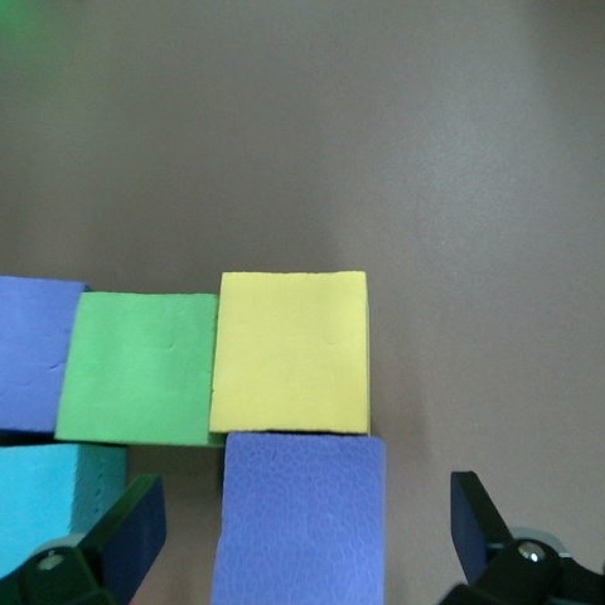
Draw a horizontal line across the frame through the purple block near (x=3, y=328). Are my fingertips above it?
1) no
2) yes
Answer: 1
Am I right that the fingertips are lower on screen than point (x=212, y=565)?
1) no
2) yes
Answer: 1
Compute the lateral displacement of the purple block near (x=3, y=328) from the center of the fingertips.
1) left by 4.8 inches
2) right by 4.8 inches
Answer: 1
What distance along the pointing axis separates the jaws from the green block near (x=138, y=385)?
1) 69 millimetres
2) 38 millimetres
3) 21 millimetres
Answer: 3
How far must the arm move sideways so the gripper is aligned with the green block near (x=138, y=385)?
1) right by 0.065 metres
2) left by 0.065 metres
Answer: 2
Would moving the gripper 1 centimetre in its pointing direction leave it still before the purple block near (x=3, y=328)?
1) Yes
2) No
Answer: 1
